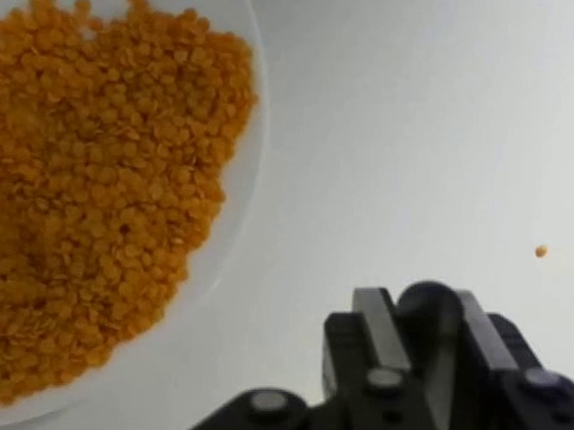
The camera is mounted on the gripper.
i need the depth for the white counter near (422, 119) Close to 11.4 inches.
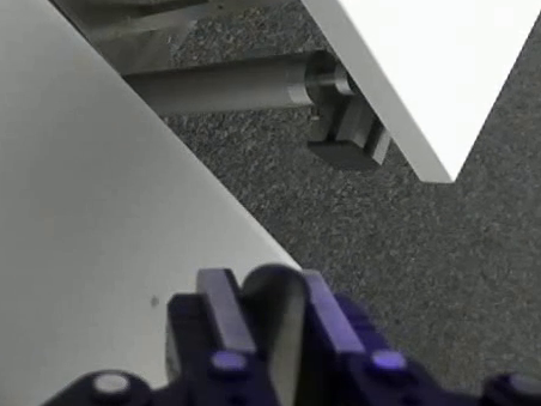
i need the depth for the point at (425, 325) Close to 78.7 inches.
